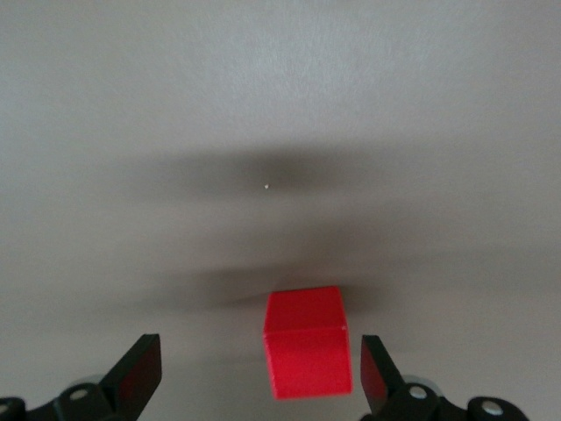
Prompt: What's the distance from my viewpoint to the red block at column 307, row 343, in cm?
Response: About 19.6 cm.

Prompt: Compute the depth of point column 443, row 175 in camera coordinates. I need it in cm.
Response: About 21.4 cm.

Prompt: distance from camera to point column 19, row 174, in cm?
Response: About 22.0 cm.

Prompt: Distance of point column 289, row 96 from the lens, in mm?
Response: About 203 mm.

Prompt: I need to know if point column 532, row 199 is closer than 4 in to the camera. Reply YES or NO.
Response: NO.

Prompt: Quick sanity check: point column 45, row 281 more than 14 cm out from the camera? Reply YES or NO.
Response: YES.

